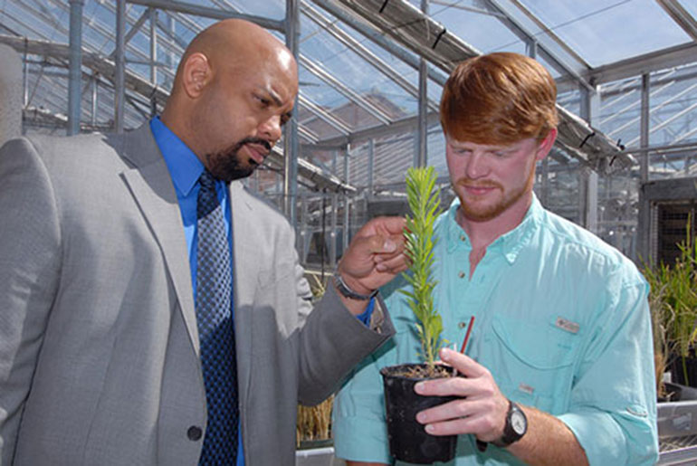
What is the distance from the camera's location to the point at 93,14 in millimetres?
6000

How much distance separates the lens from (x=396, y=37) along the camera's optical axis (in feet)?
20.5

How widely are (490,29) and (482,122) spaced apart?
6.61 metres

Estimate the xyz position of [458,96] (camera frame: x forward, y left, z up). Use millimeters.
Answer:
(1075, -204, 254)

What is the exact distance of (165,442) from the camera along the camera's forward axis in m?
1.06

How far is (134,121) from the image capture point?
648 centimetres

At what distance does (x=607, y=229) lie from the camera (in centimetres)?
752

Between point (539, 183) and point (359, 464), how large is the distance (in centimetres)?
678

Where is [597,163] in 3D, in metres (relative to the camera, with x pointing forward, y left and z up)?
(7.57, -3.26, 0.91)

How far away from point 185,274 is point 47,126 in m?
4.68

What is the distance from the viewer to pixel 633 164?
746 cm

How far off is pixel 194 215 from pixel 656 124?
7.37m

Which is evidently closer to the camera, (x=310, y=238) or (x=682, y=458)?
(x=682, y=458)

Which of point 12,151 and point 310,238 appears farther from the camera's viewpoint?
point 310,238

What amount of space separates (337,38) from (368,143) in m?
1.92

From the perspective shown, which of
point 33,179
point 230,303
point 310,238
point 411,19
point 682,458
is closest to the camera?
point 33,179

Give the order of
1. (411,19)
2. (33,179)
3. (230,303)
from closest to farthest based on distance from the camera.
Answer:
(33,179), (230,303), (411,19)

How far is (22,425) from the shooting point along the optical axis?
1041 mm

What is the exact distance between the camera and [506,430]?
81 centimetres

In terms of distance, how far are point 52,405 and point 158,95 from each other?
19.3 ft

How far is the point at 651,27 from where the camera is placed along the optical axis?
6.44m

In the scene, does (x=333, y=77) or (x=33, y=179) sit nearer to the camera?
(x=33, y=179)

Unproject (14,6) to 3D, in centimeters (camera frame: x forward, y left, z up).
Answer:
(509, 294, 199)
